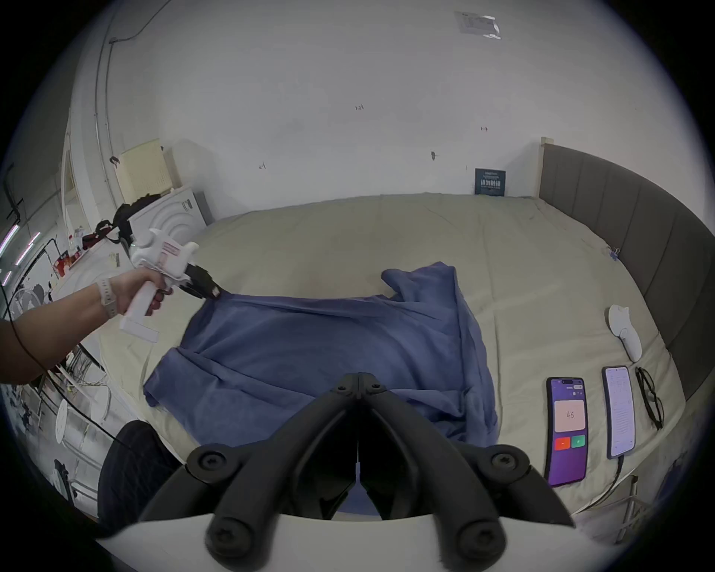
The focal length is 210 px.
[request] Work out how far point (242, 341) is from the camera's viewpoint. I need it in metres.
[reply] 0.350
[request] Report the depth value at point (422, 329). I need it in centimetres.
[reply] 30.9
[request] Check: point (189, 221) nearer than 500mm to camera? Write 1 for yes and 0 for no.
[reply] 0
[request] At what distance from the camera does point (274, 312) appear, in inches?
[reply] 15.4
